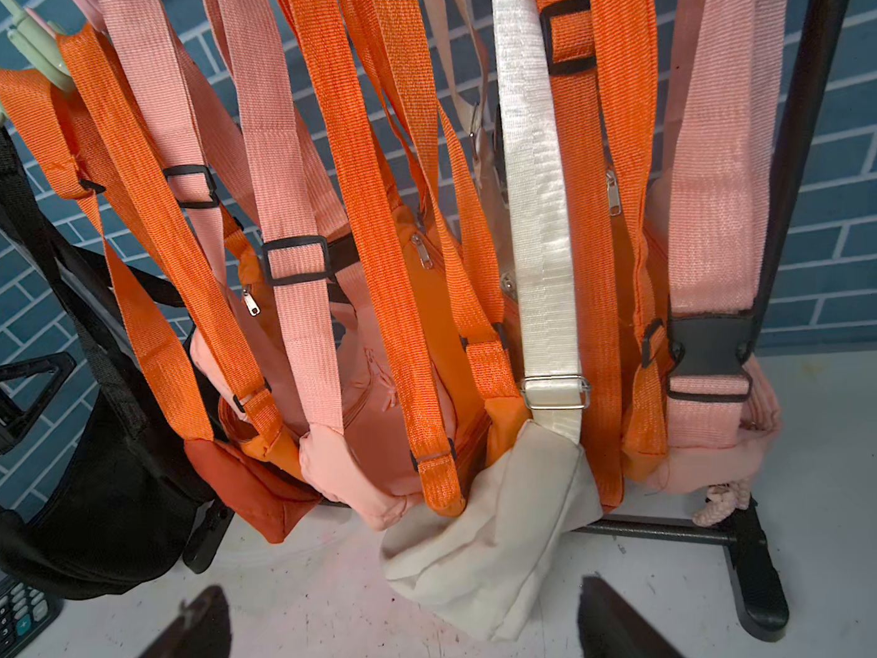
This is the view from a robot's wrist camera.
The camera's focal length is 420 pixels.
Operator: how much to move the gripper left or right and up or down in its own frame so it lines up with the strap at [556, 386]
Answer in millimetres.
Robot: The in-plane displacement from the gripper axis to the strap at [556, 386] amounts to 99 millimetres to the right and 43 millimetres down.
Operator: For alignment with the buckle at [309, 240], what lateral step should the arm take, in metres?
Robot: Roughly 0.060 metres to the left for the buckle at [309, 240].
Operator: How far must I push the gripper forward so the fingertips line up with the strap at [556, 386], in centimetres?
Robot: Something like 16.3 centimetres.
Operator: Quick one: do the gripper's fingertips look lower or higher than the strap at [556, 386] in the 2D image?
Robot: In the 2D image, the gripper's fingertips appear lower than the strap at [556, 386].
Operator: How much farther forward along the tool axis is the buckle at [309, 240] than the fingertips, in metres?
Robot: I'd say 0.236 metres.
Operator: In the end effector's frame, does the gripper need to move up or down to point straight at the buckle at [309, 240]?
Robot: To aim directly at the buckle at [309, 240], the end effector must shift, in its own frame, up.
